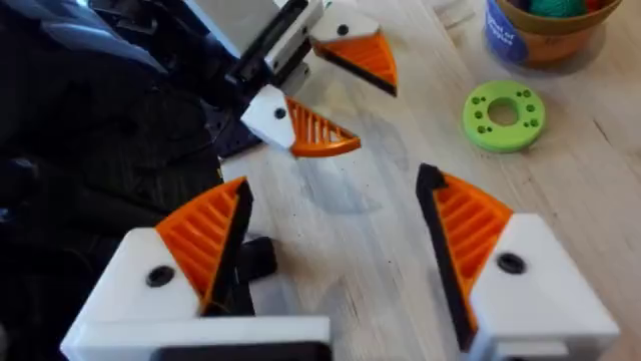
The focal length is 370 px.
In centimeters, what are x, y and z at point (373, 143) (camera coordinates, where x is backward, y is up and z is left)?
(-47.8, 4.1, -6.3)

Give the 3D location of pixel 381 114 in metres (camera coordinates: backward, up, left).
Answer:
(-0.491, 0.081, -0.075)

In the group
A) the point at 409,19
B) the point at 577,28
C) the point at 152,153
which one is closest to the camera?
the point at 577,28

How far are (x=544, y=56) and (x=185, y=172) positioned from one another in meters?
1.549

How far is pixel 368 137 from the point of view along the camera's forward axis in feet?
1.584

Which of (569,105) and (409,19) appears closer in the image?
(569,105)

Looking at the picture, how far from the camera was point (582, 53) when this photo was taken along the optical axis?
1.530 ft

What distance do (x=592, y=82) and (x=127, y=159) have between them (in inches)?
72.82

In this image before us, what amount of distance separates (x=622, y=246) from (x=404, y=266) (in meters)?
0.225

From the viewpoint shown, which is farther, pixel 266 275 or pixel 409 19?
pixel 409 19

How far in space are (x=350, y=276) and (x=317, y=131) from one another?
0.674 feet

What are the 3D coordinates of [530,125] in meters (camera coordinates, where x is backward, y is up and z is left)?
(-0.427, 0.058, -0.239)

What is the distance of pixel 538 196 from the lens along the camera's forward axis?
41.5 centimetres

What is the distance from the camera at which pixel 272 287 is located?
44.1cm

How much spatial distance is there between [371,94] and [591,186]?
281 mm

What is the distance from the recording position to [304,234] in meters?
0.455

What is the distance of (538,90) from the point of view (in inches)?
18.11

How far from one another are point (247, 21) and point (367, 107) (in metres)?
0.234

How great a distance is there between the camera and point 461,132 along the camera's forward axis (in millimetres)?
459

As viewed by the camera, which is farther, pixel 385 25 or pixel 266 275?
pixel 385 25

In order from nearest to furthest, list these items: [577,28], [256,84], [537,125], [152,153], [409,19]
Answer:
[256,84], [577,28], [537,125], [409,19], [152,153]

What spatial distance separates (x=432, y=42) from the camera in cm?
51.5

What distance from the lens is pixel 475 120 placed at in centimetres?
44.1
